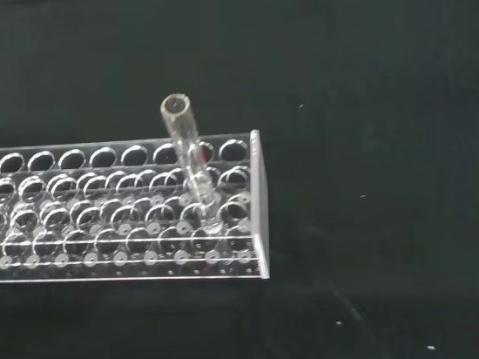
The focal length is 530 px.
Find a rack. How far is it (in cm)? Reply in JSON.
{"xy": [101, 213], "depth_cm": 38.2}
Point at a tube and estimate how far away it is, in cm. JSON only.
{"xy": [187, 159], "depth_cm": 33.0}
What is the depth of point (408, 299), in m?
0.356
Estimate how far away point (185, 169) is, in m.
0.339
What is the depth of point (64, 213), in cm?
38.4
